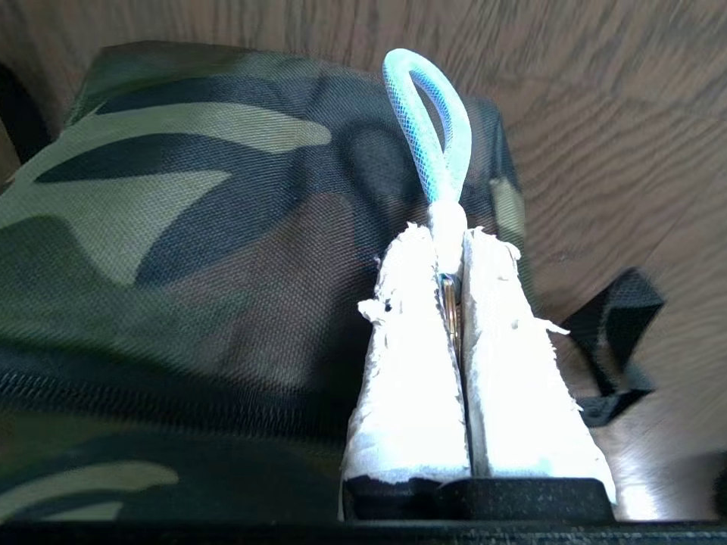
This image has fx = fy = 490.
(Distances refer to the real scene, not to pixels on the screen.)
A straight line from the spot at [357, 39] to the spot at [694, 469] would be 21.9 in long.
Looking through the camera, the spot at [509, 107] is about 9.1 in away.
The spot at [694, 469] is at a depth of 19.5 in.
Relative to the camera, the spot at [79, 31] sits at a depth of 9.4 in.
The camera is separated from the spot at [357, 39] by 8.6 in.
